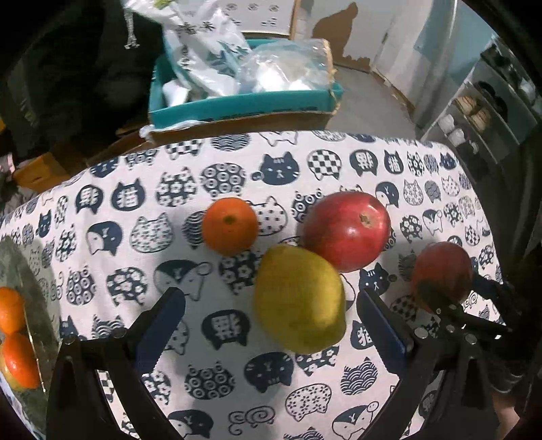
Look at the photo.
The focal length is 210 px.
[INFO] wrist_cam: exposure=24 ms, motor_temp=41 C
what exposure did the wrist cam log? 24 ms
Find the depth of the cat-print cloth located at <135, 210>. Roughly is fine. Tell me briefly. I'd estimate 17 centimetres.
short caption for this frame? Fruit on a cat-print tablecloth
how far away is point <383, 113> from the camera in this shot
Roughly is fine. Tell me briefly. About 96 centimetres.
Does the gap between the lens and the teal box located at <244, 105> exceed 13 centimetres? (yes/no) Yes.
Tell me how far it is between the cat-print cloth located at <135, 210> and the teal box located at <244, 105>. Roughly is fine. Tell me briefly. ~24 centimetres
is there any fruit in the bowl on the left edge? Yes, there are orange fruits in it.
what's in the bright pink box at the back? box is teal; plastic bags in it
